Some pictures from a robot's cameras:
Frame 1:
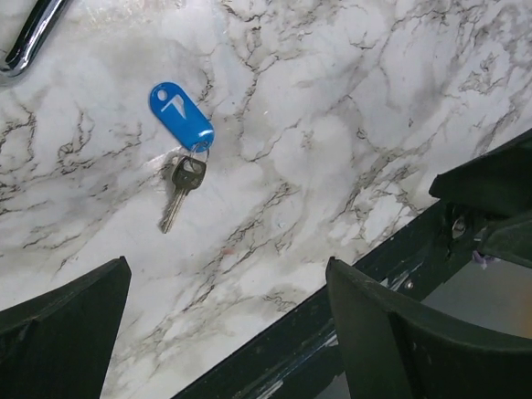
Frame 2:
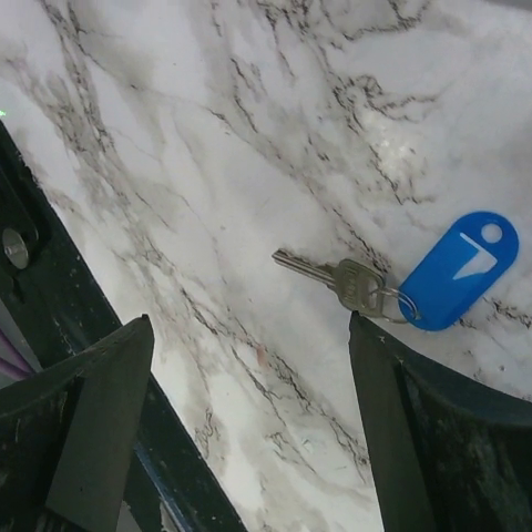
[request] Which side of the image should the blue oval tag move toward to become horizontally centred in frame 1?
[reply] right
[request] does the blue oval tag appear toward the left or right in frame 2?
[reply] right
